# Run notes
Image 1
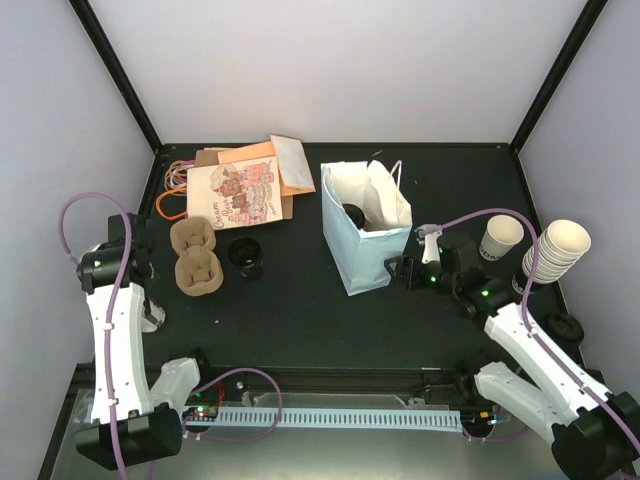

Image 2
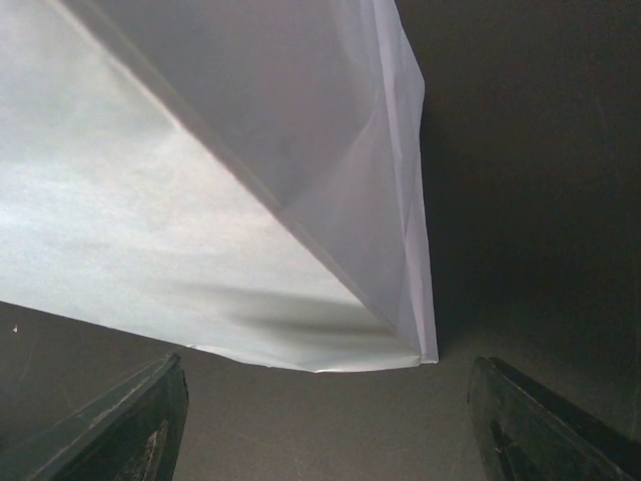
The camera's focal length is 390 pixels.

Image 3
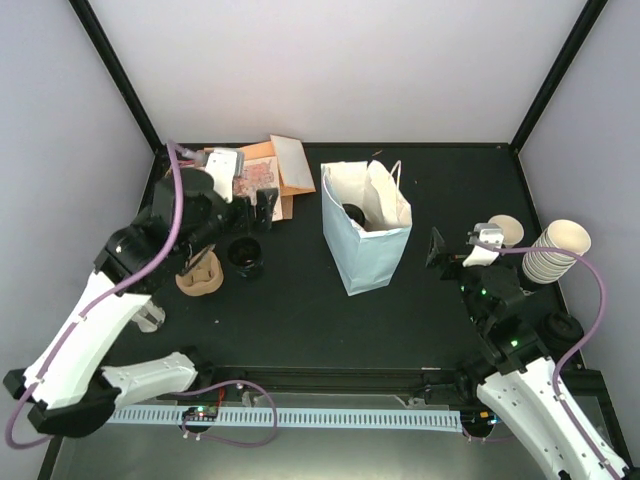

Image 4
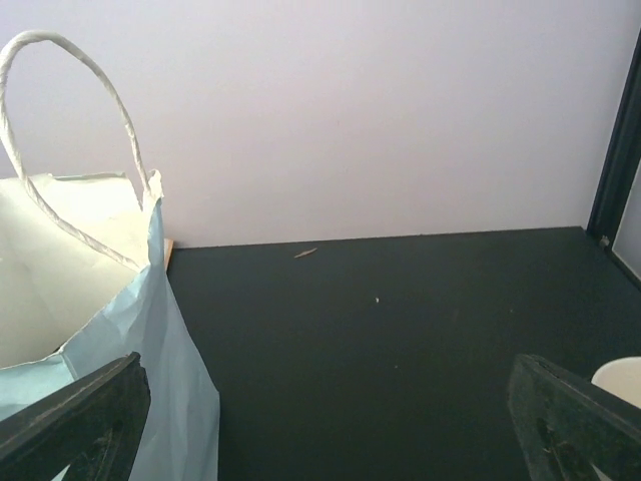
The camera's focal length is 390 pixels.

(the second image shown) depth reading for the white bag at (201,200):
4.5 cm
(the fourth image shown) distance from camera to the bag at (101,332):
13.7 cm
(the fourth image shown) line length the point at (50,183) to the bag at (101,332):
20.7 cm
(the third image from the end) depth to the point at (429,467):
21.0 cm
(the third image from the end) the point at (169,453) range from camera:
8.5 cm
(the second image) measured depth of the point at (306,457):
24.1 cm
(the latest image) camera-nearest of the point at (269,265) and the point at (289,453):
the point at (289,453)
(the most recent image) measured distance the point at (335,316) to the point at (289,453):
18.1 cm
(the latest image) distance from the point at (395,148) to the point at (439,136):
6.5 cm
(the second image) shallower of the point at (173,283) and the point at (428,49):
the point at (173,283)
